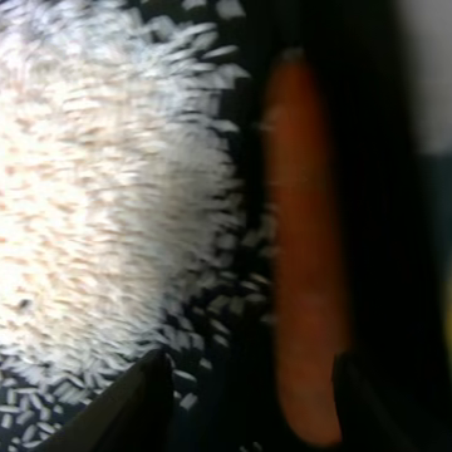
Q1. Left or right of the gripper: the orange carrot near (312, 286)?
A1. right

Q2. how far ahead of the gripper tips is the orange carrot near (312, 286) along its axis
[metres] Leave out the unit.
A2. 0.040

